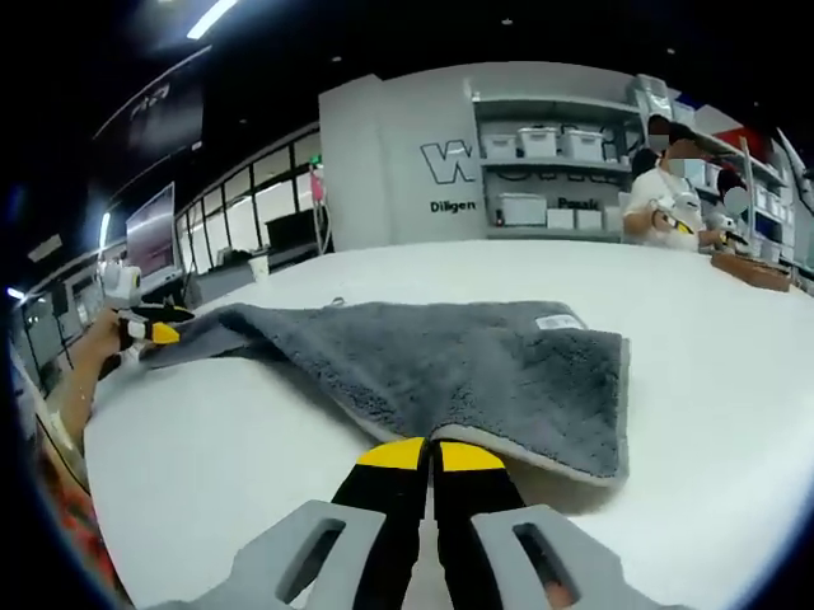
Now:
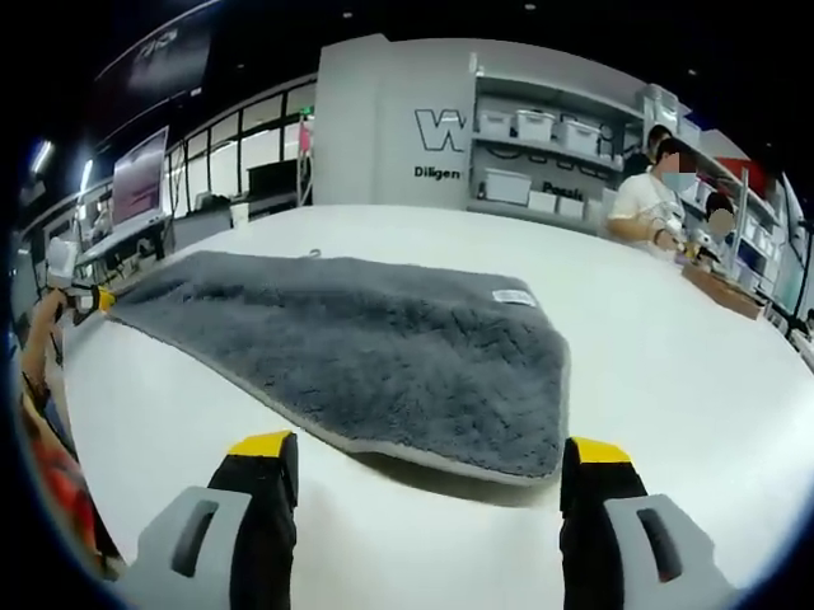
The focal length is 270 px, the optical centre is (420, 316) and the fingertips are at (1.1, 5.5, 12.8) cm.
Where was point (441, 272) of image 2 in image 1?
[478, 307]
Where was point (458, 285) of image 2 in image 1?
[499, 318]
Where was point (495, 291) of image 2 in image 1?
[538, 319]
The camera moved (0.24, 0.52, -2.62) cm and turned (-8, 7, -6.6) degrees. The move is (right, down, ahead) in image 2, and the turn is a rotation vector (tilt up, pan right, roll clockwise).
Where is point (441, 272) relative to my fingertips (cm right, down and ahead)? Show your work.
In image 1: (478, 307)
Lens distortion: small
With the camera's turn undone = (478, 307) rotated by (8, -7, 6.6) degrees = (448, 274)
Shift in x = 448 - 441 = 7 px, too small to triangulate
Depth ≈ 34.5 cm
Right of the camera = (x - centre x) * depth / focal length = (441 - 420) * 34.5 / 270 = 2.7 cm
Down from the camera = (y - centre y) * depth / focal length = (272 - 316) * 34.5 / 270 = -5.6 cm
Offset = (right, down, depth) - fingertips = (2.7, -5.6, 34.5) - (1.1, 5.5, 12.8) = (1.6, -11.1, 21.7) cm
Is that point where the fingertips would close? no
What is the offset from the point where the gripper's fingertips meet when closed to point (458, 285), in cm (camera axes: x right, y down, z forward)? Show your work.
In image 1: (499, 318)
Lens distortion: small
With the camera's turn undone = (499, 318) rotated by (8, -7, 6.6) degrees = (466, 288)
Shift in x = 466 - 458 = 8 px, too small to triangulate
Depth ≈ 31.0 cm
Right of the camera = (x - centre x) * depth / focal length = (458 - 420) * 31.0 / 270 = 4.4 cm
Down from the camera = (y - centre y) * depth / focal length = (285 - 316) * 31.0 / 270 = -3.6 cm
Offset = (right, down, depth) - fingertips = (4.4, -3.6, 31.0) - (1.1, 5.5, 12.8) = (3.3, -9.1, 18.2) cm
Is that point where the fingertips would close? no
